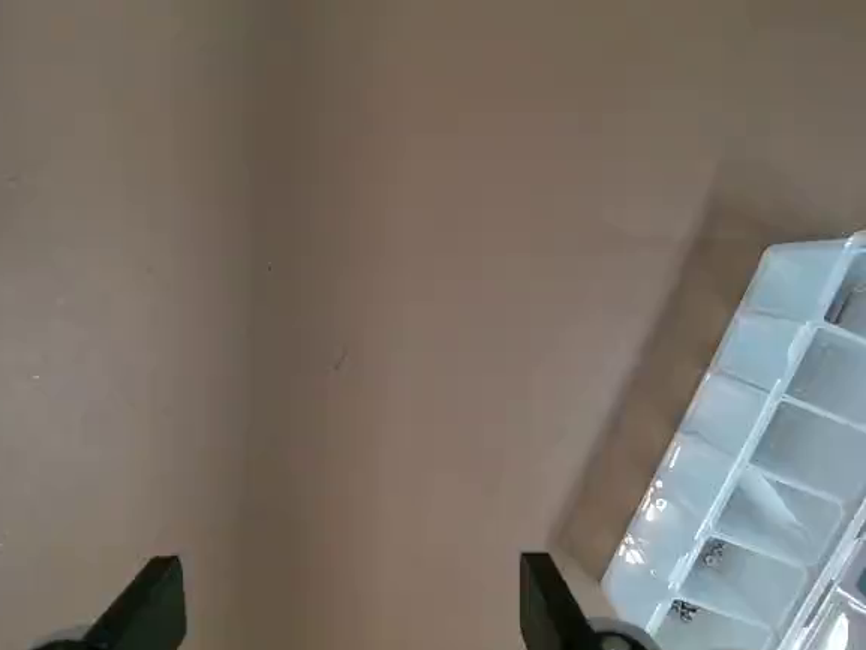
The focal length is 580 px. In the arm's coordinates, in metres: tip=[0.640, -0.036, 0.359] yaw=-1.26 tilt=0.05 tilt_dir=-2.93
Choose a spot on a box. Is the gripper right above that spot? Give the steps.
Box: pixel (760, 472)
Going straight down, the gripper lands at: (382, 348)
Offset right in the picture ≈ 0.287 m
Offset up in the picture ≈ -0.083 m
Picture right, in the arm's axes = (cos(yaw), sin(yaw)) = (cos(-1.26), sin(-1.26)) = (0.306, -0.952)
Picture up, in the arm's axes = (-sin(yaw), cos(yaw)) = (0.952, 0.306)
Move = offset right × picture right + offset up × picture up = 0.287 × (0.306, -0.952) + (-0.083) × (0.952, 0.306) = (0.009, -0.299) m
New position = tip + move = (0.640, -0.036) + (0.009, -0.299) = (0.649, -0.335) m
Distance to move = √(0.009² + (-0.299)²) = 0.299 m
Lined up (within 0.02 m)? 0.299 ≥ 0.02, so no
